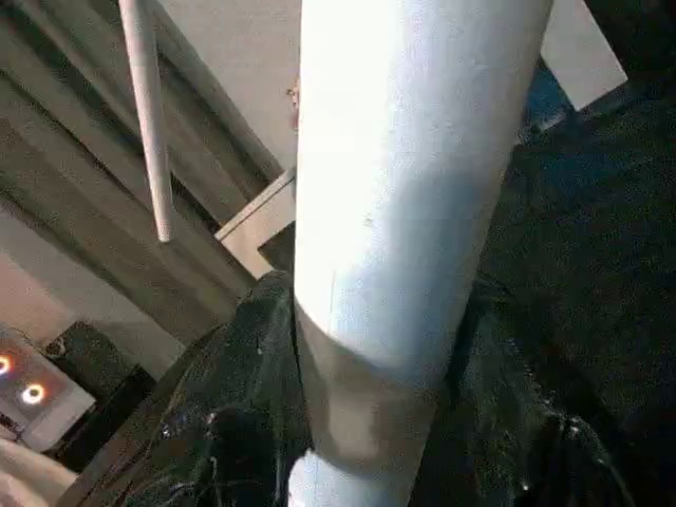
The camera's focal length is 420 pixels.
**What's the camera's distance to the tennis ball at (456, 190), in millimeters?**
No tennis ball in this image

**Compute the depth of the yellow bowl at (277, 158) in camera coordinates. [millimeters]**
Yellow bowl not found

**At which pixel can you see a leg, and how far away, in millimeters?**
(402, 211), 76 mm

